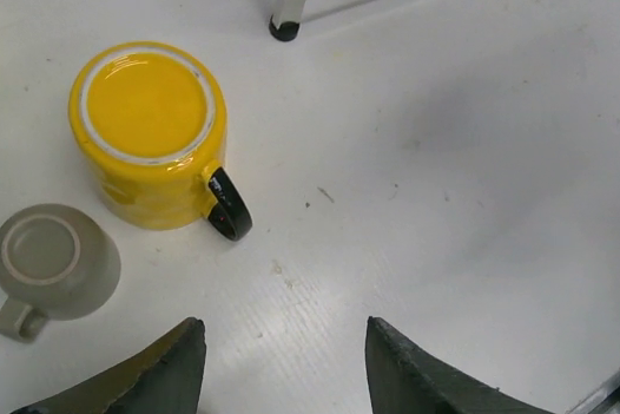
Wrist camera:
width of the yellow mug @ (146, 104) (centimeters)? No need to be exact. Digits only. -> 7
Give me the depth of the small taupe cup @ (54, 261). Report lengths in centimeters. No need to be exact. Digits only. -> 25
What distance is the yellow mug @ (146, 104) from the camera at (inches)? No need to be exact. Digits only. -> 10
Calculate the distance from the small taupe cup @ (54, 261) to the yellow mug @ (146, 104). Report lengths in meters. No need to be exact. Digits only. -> 0.10
